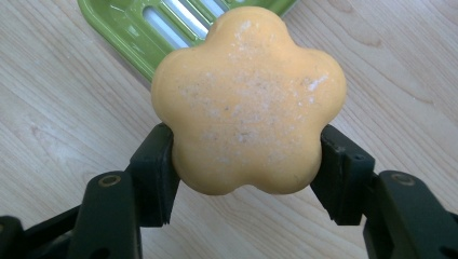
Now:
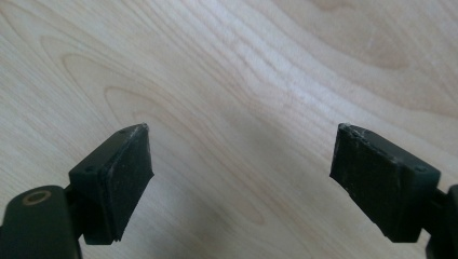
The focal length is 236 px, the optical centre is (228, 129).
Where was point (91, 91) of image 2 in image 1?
hidden
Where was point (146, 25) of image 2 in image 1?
hidden
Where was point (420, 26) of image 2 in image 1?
hidden
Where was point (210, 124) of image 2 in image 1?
[196, 230]
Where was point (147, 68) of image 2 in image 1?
hidden
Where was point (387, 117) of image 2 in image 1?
[331, 229]
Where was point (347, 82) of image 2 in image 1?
[303, 203]
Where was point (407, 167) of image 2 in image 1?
on the gripper
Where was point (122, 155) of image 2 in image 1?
on the gripper
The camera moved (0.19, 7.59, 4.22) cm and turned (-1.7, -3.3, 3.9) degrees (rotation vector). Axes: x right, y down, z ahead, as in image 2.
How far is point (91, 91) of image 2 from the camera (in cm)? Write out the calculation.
In image 1: hidden, so can't triangulate
Estimated depth ≈ 13.6 cm
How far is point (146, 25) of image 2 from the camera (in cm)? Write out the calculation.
In image 1: hidden, so can't triangulate
Estimated depth ≈ 13.2 cm
